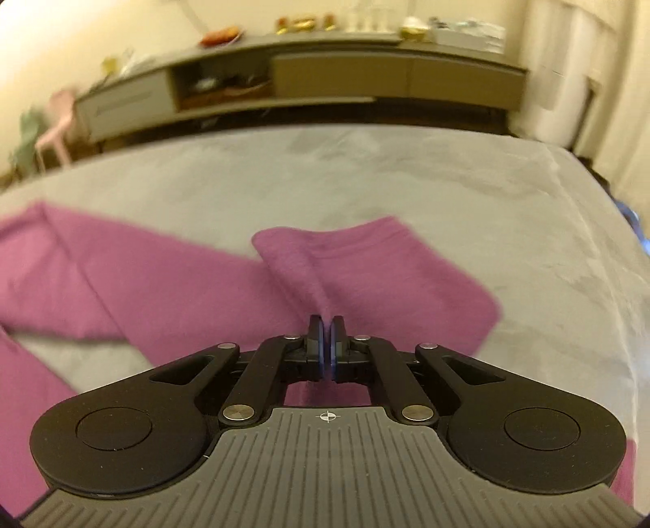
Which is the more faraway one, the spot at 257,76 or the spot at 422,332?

spot at 257,76

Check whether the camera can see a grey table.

yes

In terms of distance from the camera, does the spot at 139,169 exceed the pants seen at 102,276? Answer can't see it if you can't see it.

yes

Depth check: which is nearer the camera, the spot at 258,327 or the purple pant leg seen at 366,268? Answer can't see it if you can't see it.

spot at 258,327

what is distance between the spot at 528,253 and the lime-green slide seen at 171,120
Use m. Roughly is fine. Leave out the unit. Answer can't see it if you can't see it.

can't see it

